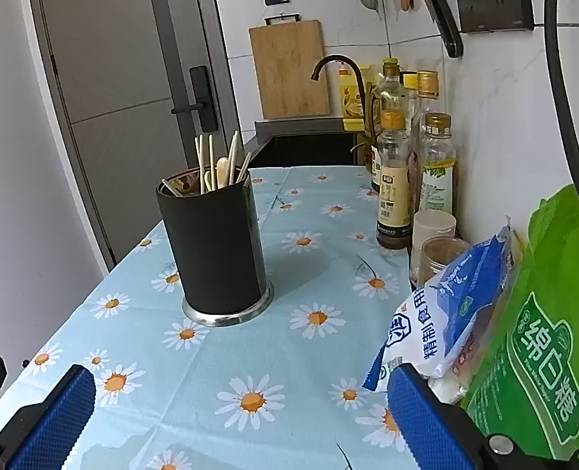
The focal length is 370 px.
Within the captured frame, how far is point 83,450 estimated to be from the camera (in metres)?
0.258

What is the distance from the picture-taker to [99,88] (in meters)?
1.406

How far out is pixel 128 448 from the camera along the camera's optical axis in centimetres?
26.5

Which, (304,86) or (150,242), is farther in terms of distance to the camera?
(304,86)

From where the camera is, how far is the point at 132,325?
42.7 centimetres

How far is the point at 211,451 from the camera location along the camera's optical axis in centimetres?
26.6

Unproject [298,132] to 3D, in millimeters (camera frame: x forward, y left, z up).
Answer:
(1309, -39, 379)

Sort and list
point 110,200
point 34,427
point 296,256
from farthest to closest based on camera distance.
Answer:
point 110,200 > point 296,256 > point 34,427

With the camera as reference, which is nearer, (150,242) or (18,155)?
(150,242)

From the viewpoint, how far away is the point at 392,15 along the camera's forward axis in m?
0.888

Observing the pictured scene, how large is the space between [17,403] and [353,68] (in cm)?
117.7

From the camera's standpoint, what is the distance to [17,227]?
1313mm

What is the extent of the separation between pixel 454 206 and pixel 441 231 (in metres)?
0.121

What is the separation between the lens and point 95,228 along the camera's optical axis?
1.776m

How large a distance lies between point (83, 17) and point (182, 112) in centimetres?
70.1

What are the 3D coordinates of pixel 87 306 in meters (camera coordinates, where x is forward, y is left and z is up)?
(0.470, 0.296, -0.102)

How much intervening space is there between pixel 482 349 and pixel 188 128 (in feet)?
4.728

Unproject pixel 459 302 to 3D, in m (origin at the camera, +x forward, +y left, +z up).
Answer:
(0.255, -0.132, -0.048)

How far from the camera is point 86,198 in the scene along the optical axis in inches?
66.46

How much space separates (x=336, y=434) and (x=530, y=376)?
0.589ft

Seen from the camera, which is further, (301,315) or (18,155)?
(18,155)

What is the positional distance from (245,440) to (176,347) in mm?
153

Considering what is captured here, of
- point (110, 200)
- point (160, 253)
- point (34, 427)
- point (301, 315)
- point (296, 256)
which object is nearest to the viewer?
point (34, 427)
